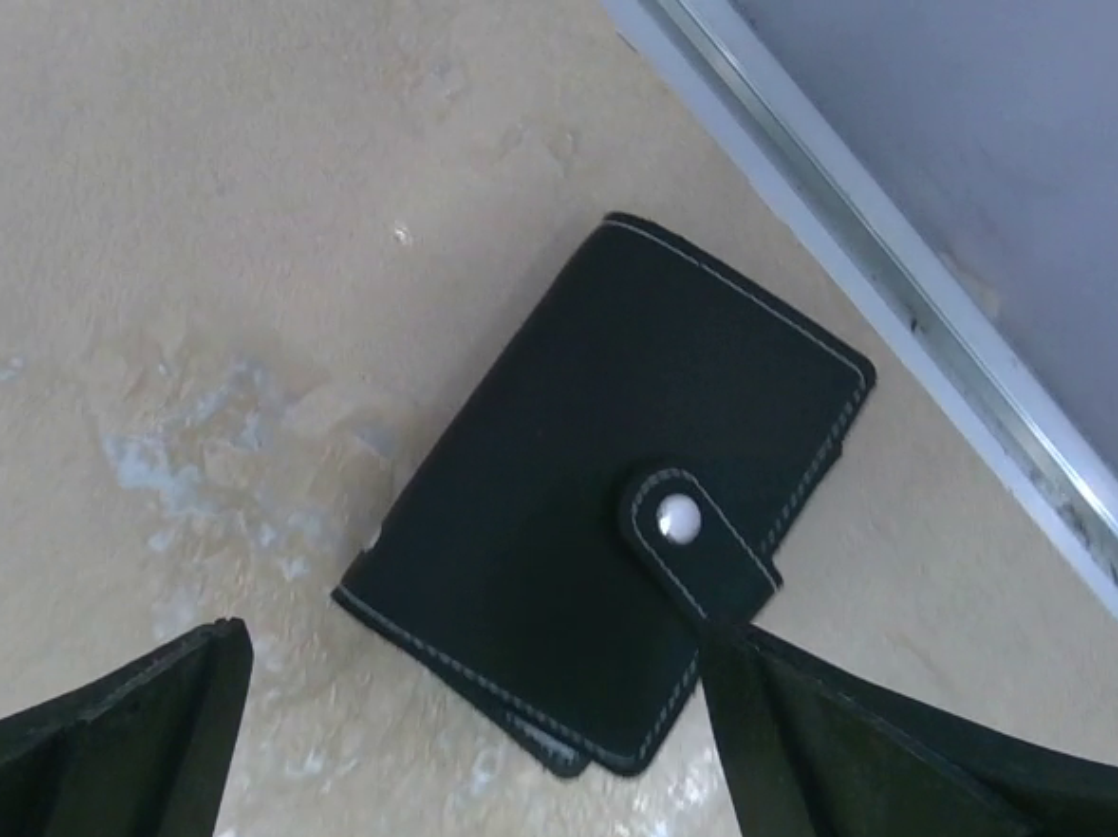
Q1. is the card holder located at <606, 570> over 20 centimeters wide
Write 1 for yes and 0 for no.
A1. 0

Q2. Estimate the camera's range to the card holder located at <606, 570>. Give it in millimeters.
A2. 173 millimeters.

